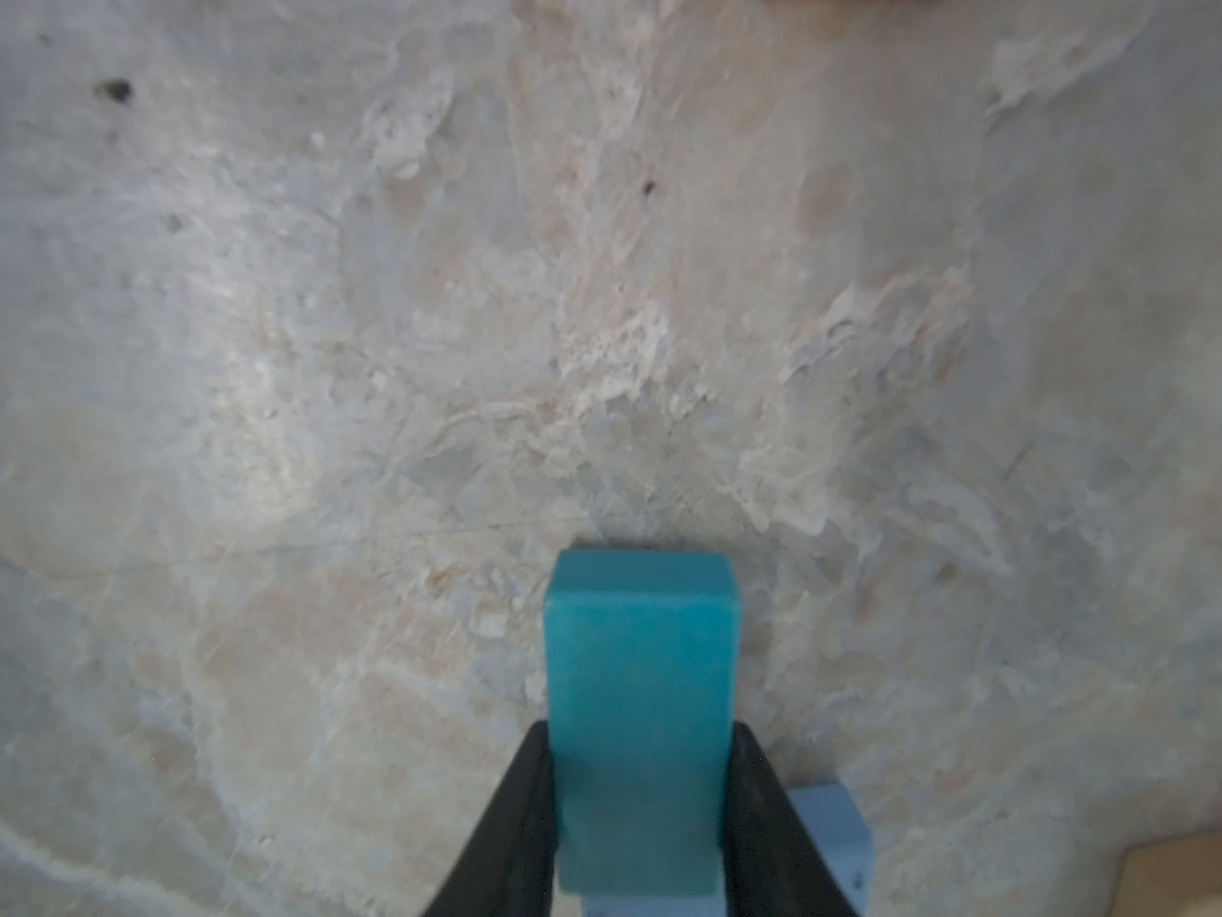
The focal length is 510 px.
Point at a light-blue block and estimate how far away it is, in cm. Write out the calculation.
Location: (639, 609)
Edge pixels: (549, 722), (731, 723)
Size in pixels = sqrt((731 - 549)**2 + (723 - 722)**2) = 182 px
Real size ~ 2.9 cm
Distance = focal length * real size / size in pixels = 510 * 2.9 / 182 = 8.1 cm
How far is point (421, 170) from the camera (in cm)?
7.1
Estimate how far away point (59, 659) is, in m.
0.09
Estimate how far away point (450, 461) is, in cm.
8.4
